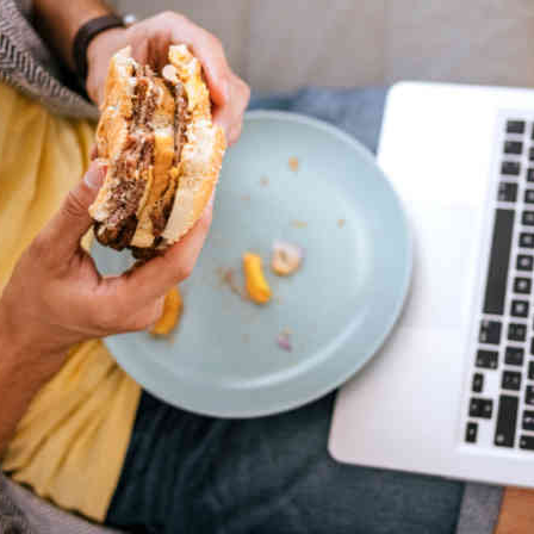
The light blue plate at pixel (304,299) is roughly 10.0 in across.
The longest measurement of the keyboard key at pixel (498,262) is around 3.4 in.
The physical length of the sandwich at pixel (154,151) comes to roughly 5.1 in.
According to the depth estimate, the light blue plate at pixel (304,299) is 26.8 in from the camera.
